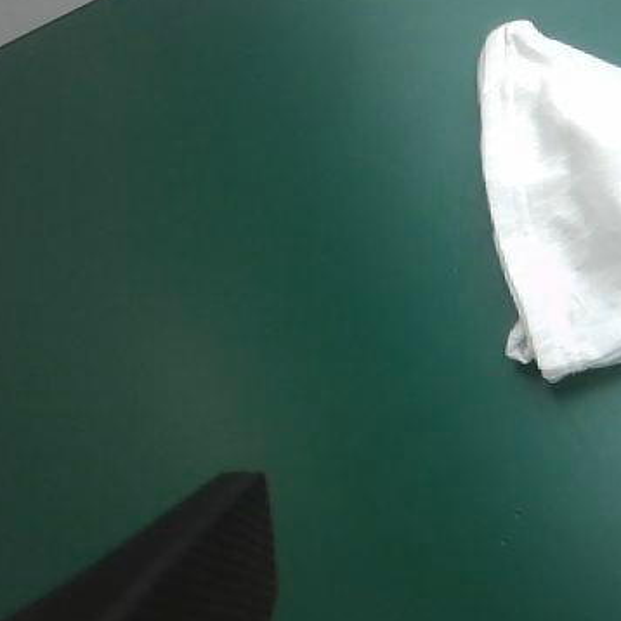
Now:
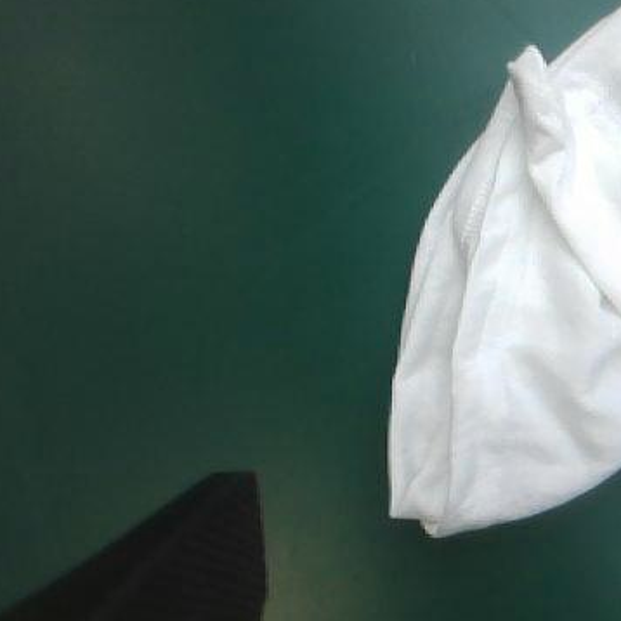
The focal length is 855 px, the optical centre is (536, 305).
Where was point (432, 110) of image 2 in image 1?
[473, 301]
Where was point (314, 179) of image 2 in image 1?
[390, 361]
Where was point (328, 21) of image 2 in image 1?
[396, 252]
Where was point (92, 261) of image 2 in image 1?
[231, 442]
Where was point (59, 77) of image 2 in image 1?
[211, 316]
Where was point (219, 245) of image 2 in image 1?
[322, 419]
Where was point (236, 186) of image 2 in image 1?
[334, 374]
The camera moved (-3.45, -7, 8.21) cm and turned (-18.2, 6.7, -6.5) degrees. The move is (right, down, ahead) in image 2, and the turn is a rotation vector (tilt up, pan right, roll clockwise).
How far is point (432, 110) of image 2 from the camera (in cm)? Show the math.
In image 1: (473, 301)
Lens distortion: small
Corrected for the turn = (473, 301) rotated by (18.2, -6.7, 6.5) degrees = (381, 3)
Parallax in y = 3 - 110 = -107 px
Pixels from centre = 3 - 305 = -302 px
Depth = (focal length * move down - pixels from centre * move ahead) / parallax = (855 * (-7) - (-302) * 8.21) / (-107) = (-5985 - (-2479.42)) / (-107) = -3505.58 / (-107) = 32.8 cm
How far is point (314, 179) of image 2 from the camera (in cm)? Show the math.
In image 1: (390, 361)
Lens distortion: small
Corrected for the turn = (390, 361) rotated by (18.2, -6.7, 6.5) degrees = (287, 58)
Parallax in y = 58 - 179 = -121 px
Pixels from centre = 58 - 305 = -247 px
Depth = (focal length * move down - pixels from centre * move ahead) / parallax = (855 * (-7) - (-247) * 8.21) / (-121) = (-5985 - (-2027.87)) / (-121) = -3957.13 / (-121) = 32.7 cm
